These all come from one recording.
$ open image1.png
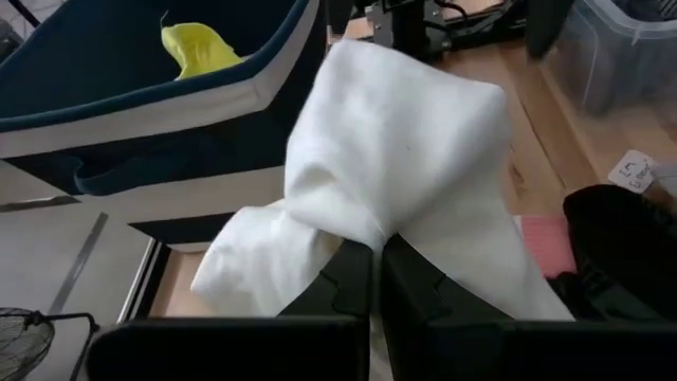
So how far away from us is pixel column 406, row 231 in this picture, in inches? 4.2
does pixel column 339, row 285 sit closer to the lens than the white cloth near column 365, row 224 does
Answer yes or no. yes
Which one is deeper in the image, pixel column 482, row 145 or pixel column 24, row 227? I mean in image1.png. pixel column 24, row 227
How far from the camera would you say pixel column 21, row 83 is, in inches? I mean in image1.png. 13.1
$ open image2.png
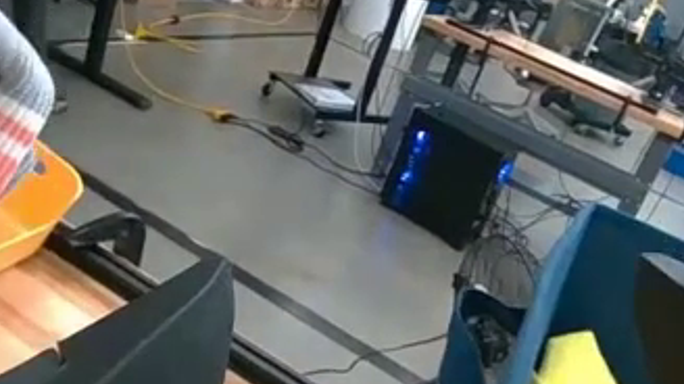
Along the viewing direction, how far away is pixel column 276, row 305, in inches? 85.5
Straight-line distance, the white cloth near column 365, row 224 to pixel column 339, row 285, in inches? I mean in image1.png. 1.2
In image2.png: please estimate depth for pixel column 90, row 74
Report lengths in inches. 129.8
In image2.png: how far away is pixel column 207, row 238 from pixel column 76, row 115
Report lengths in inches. 37.4
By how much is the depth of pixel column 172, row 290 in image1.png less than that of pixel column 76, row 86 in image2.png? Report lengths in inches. 105.7
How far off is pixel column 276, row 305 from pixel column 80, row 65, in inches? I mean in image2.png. 74.0
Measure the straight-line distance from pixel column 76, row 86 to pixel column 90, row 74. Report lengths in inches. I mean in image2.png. 6.8
